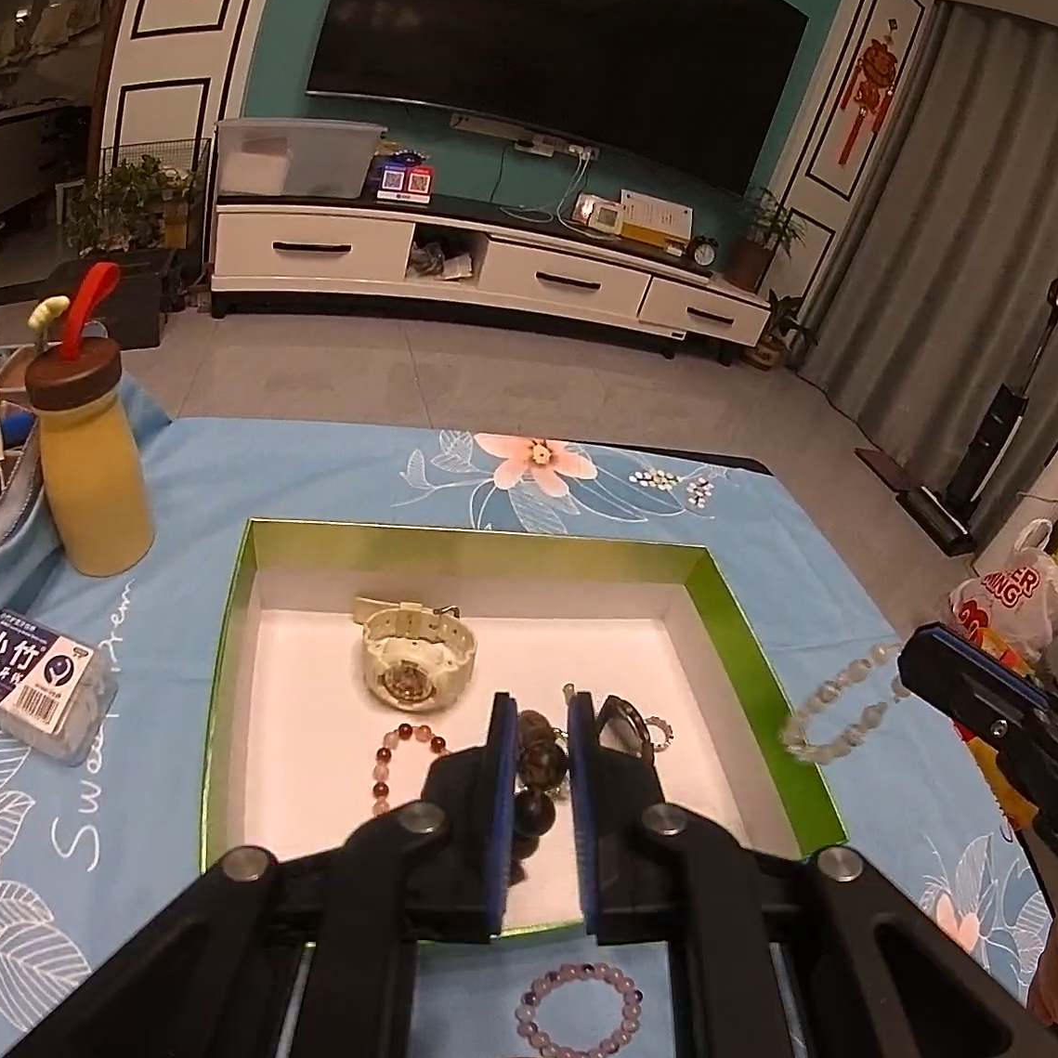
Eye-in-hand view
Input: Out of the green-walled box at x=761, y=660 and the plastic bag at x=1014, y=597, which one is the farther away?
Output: plastic bag
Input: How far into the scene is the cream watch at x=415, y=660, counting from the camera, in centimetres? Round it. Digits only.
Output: 28
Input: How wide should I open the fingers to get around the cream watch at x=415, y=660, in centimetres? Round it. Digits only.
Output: 6
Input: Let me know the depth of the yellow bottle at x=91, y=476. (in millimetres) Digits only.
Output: 252
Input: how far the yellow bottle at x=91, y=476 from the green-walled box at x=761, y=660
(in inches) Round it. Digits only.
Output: 16
